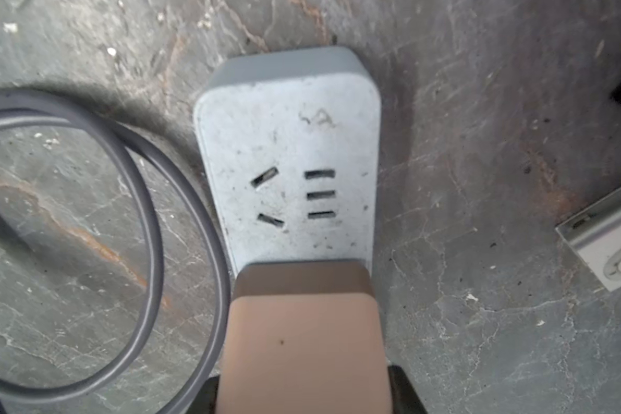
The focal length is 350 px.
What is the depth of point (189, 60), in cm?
9.8
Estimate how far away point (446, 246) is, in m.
0.144
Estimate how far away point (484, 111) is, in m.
0.110
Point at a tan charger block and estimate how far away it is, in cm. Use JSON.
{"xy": [302, 366], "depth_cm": 8.2}
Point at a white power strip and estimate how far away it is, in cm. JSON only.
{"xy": [289, 144], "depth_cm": 8.5}
